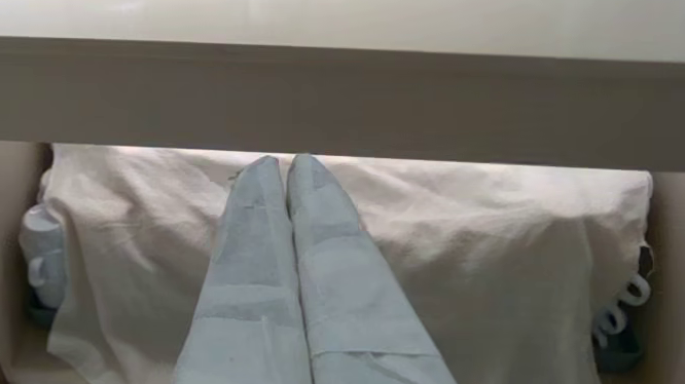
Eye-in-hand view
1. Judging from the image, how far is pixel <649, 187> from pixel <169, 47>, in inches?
roughly 24.0 inches
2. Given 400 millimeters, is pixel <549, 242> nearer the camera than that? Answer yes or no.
no
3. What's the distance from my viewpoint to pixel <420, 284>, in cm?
roughly 79.9 centimeters
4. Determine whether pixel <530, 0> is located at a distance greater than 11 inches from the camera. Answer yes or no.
yes
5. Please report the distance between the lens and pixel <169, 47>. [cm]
roughly 47.5 centimeters
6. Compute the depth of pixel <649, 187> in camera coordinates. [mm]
roughly 843 millimeters
